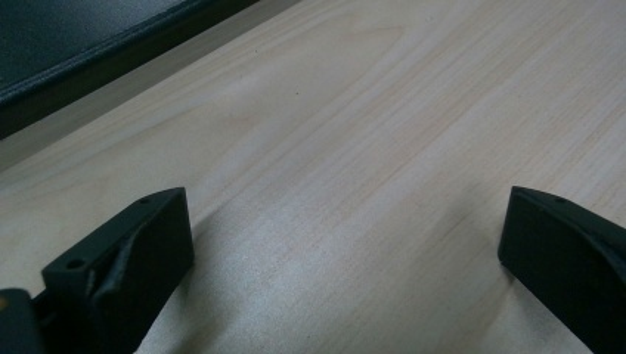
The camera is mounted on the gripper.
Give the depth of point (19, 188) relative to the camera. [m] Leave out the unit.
0.121

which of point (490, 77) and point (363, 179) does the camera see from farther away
point (490, 77)

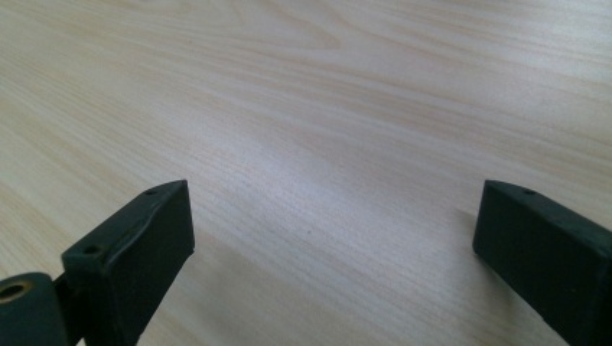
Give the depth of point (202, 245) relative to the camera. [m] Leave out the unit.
0.136

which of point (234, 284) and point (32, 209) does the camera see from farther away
point (32, 209)

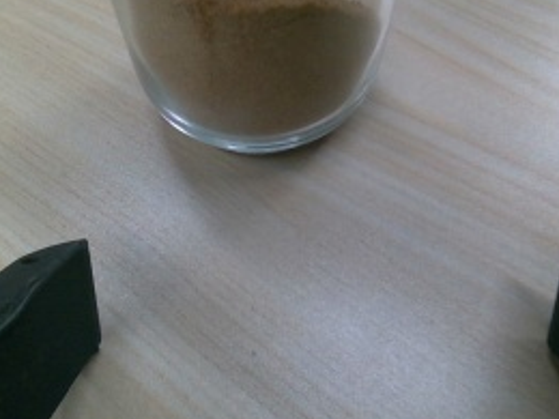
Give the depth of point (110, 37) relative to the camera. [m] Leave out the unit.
0.183

